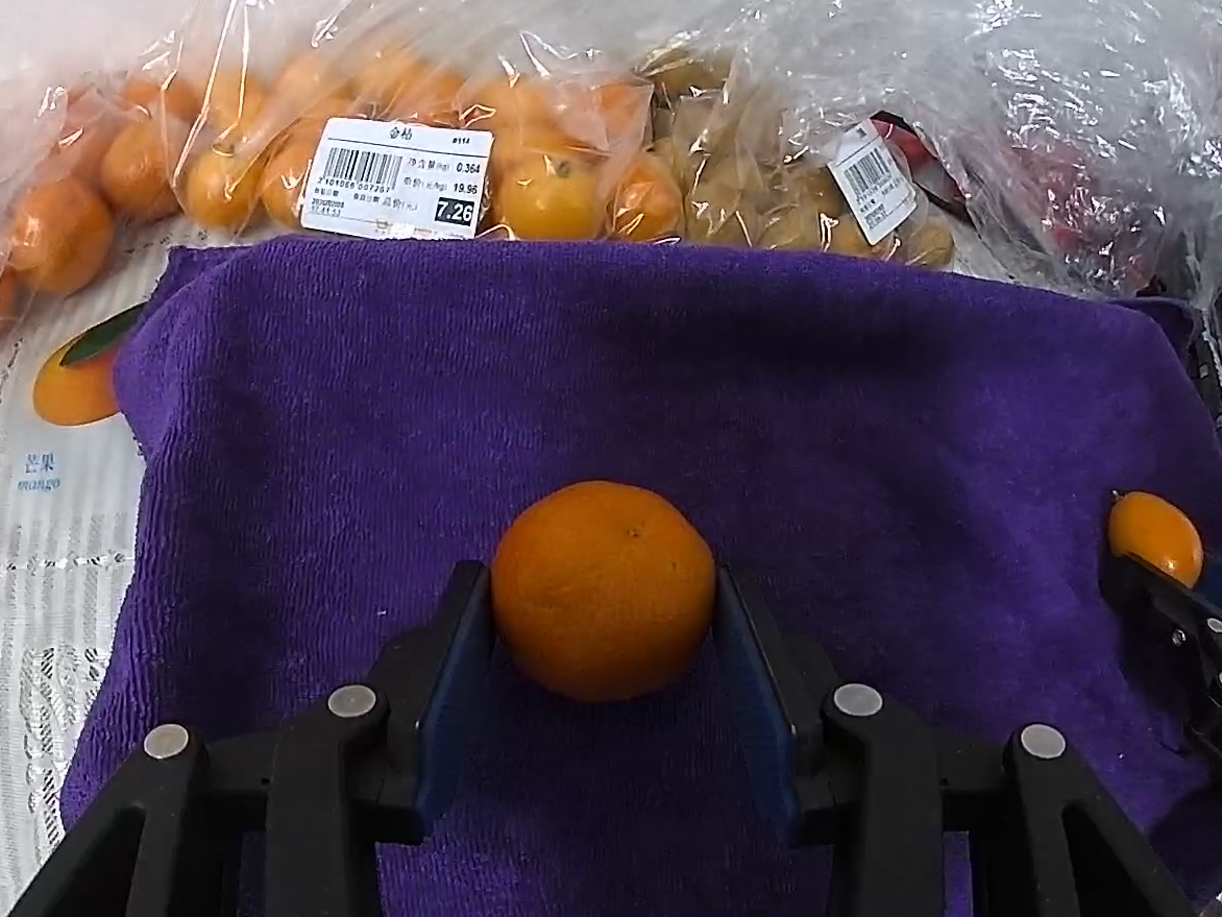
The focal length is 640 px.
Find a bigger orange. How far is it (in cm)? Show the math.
Location: (600, 574)
Endpoints: (492, 595), (714, 586)
Size in the image = √((714 − 492)² + (595 − 586)²) = 222 px
Actual size ≈ 3.9 cm
Depth = focal length × actual size / size in the image = 640 × 3.9 / 222 = 11.2 cm
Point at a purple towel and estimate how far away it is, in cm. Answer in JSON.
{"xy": [912, 447], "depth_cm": 17.5}
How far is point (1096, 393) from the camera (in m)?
0.190
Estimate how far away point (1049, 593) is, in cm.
15.3
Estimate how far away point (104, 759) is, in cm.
7.3
